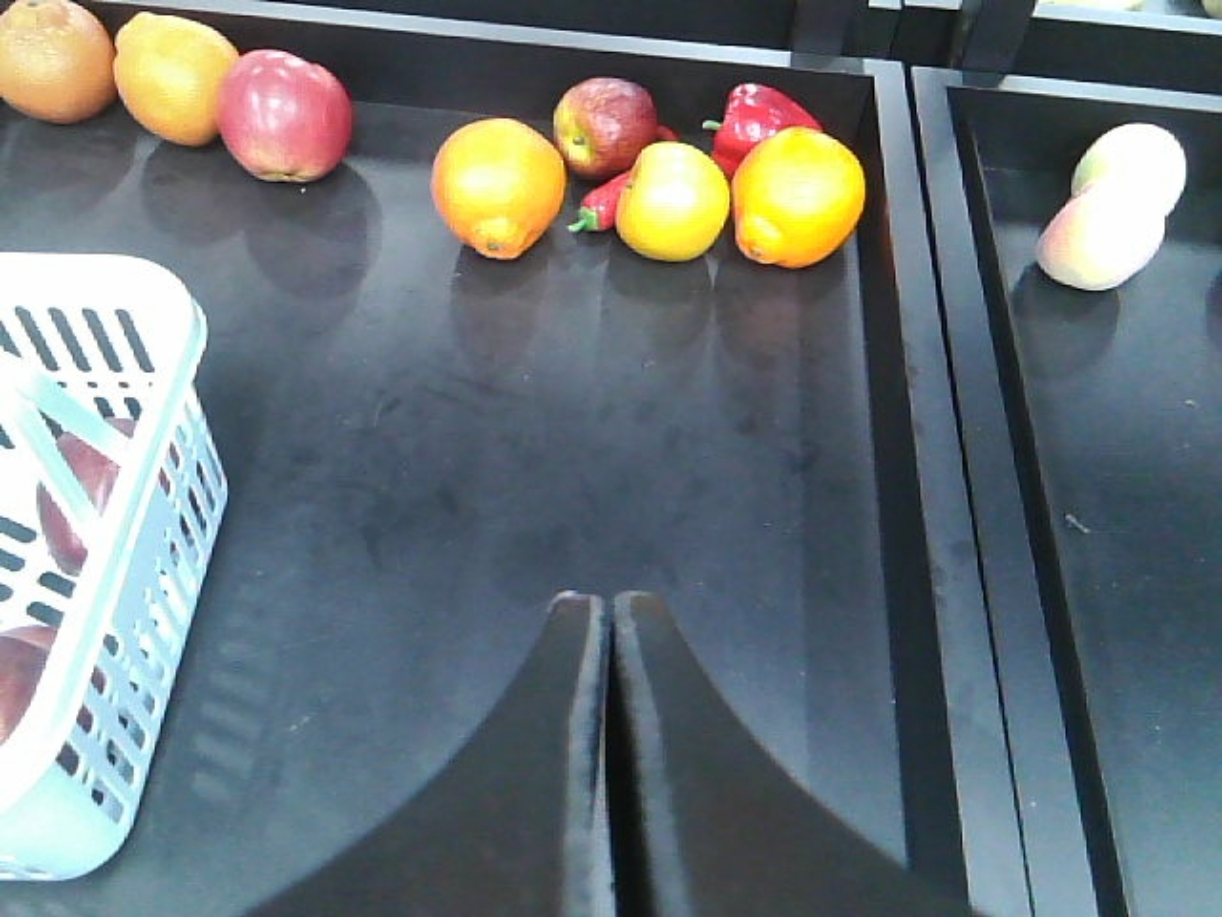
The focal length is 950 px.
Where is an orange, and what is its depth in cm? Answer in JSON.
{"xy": [499, 172], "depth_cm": 63.1}
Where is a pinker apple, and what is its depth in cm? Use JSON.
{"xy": [281, 109], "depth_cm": 66.7}
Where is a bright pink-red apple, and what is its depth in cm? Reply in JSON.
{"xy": [604, 119], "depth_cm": 69.4}
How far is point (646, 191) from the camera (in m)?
0.643
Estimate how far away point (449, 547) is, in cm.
53.8
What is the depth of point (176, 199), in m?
0.717
